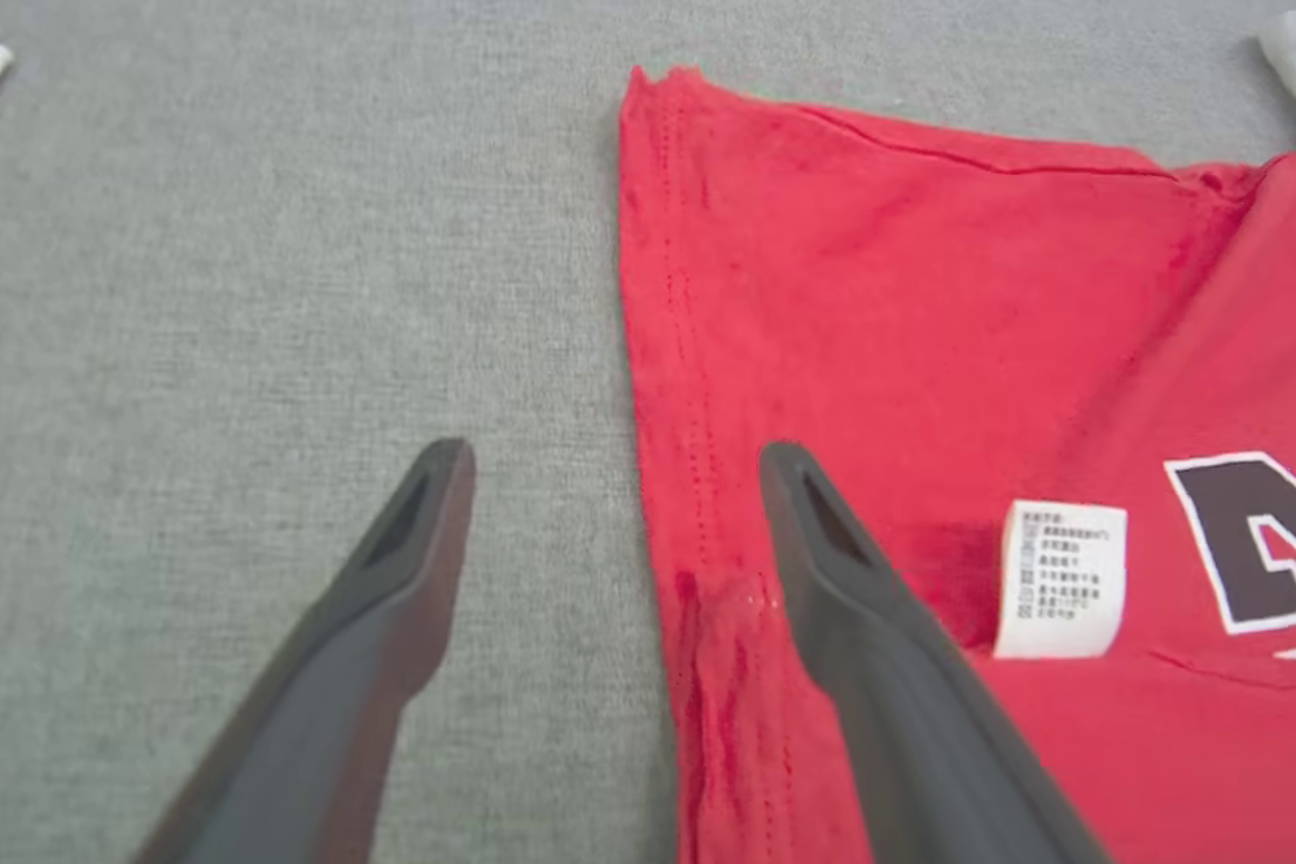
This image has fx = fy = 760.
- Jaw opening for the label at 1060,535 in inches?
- Roughly 1.0 in
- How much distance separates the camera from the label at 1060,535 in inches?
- Roughly 5.9 in
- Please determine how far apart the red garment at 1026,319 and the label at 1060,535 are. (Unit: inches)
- Roughly 3.0 in
